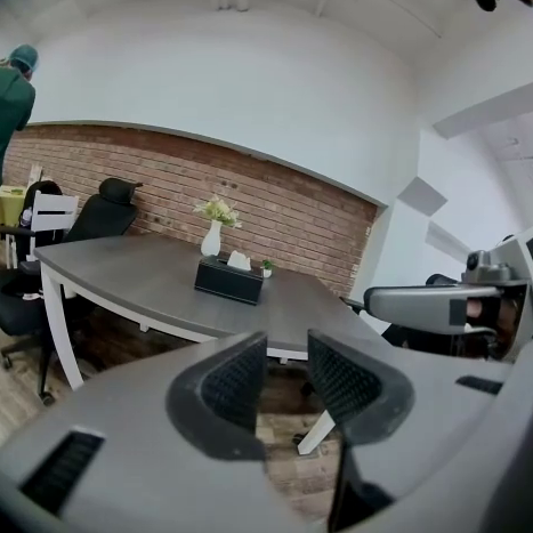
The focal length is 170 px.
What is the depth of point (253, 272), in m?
0.56
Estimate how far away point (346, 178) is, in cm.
104.7
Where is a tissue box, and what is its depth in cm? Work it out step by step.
Pixel: (225, 281)
Edges: (198, 271), (260, 288)
Size in the image = sqrt((260 - 198)^2 + (288 - 271)^2) = 64 px
Actual size ≈ 20.3 cm
Distance from the camera = focal length * actual size / size in the image = 170 * 20.3 / 64 = 53.9 cm
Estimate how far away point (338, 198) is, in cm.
119.7
